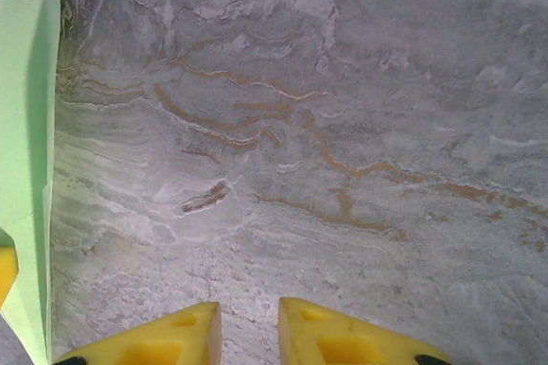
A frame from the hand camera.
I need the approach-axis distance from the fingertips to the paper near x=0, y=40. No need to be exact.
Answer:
Around 12 cm to go.
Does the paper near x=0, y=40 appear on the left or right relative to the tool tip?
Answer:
Going by the photo, left.
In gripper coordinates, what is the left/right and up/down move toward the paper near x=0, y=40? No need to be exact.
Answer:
You'd move 12 cm to the left and 6 cm up.
